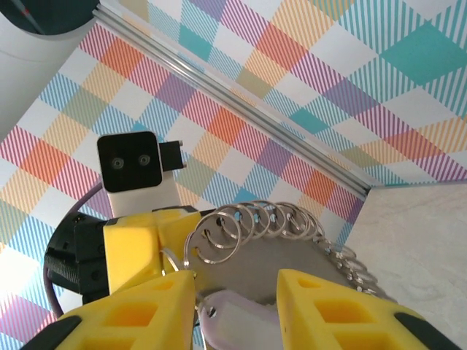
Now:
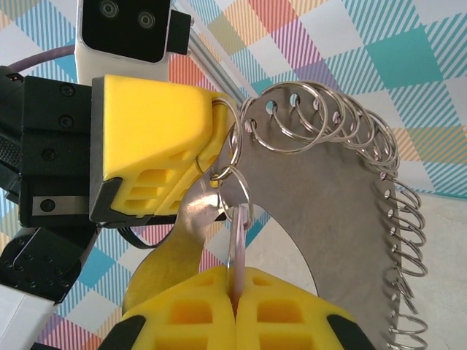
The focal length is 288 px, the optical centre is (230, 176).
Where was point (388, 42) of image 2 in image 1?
[401, 45]
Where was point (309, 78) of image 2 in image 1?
[339, 97]
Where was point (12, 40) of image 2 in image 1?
[91, 142]
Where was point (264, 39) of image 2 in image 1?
[286, 77]
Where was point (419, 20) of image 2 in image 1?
[422, 17]
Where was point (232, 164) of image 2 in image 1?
moved
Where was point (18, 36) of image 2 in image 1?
[94, 138]
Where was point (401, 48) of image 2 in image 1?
[416, 46]
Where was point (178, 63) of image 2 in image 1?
[219, 119]
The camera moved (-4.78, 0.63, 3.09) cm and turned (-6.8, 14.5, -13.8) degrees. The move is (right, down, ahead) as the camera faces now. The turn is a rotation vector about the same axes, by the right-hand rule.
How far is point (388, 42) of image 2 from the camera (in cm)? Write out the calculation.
Match in image 1: (401, 45)
Lens distortion: small
Corrected for the turn = (401, 45) rotated by (6.8, -14.5, 13.8) degrees = (347, 55)
Disparity in x = 347 − 388 = -41 px
Pixels from centre = 347 − 230 = 117 px
Depth = (focal length × move right − pixels from centre × move ahead) / disparity = (288 × (-4.78) − 117 × 3.09) / (-41) = (-1376.64 − 361.53) / (-41) = -1738.17 / (-41) = 42.4 cm
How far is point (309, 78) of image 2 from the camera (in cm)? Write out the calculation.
Match in image 1: (339, 97)
Lens distortion: small
Corrected for the turn = (339, 97) rotated by (6.8, -14.5, 13.8) degrees = (283, 85)
Disparity in x = 283 − 309 = -26 px
Pixels from centre = 283 − 230 = 53 px
Depth = (focal length × move right − pixels from centre × move ahead) / disparity = (288 × (-4.78) − 53 × 3.09) / (-26) = (-1376.64 − 163.77) / (-26) = -1540.41 / (-26) = 59.2 cm
